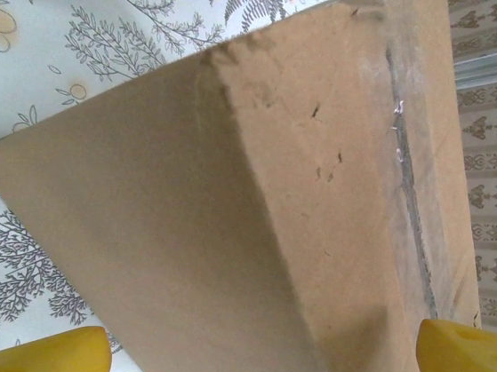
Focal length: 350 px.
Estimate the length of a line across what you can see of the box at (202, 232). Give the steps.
True size ≈ 21.0 cm
Endpoints: (44, 249), (468, 204)
Apparent size = sqrt((468 - 44)^2 + (249 - 204)^2) = 426 px
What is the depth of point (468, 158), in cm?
70.5
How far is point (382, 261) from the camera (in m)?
0.097
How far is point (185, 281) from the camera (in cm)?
9.5
